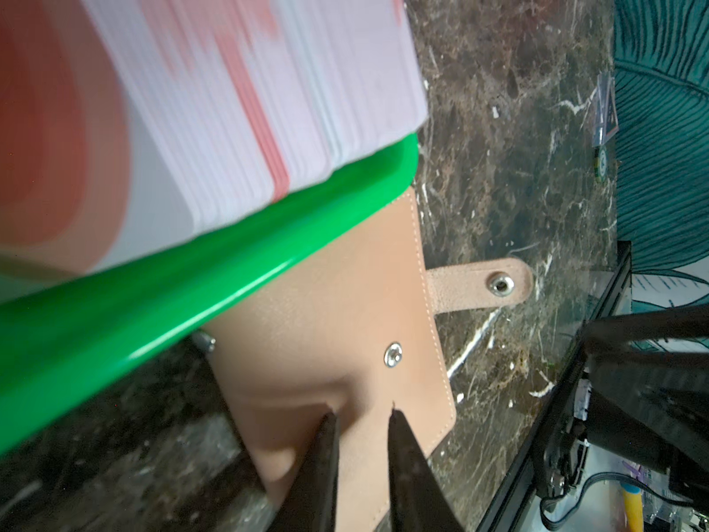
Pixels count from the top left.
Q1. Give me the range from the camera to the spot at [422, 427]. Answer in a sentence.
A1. The depth of the spot at [422, 427] is 127 millimetres.

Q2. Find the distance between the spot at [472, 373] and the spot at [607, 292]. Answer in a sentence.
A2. The direct distance between the spot at [472, 373] and the spot at [607, 292] works out to 324 millimetres.

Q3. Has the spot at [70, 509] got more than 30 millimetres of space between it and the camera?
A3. Yes

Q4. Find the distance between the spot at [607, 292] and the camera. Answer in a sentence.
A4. The camera depth at the spot at [607, 292] is 373 millimetres.

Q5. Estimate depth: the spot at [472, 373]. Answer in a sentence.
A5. In this image, the depth of the spot at [472, 373] is roughly 174 millimetres.

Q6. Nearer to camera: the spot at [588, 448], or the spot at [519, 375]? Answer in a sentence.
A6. Of the spot at [588, 448] and the spot at [519, 375], the one in front from the camera's view is the spot at [519, 375].

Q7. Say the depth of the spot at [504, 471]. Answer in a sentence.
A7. From the look of it, the spot at [504, 471] is 209 millimetres from the camera.

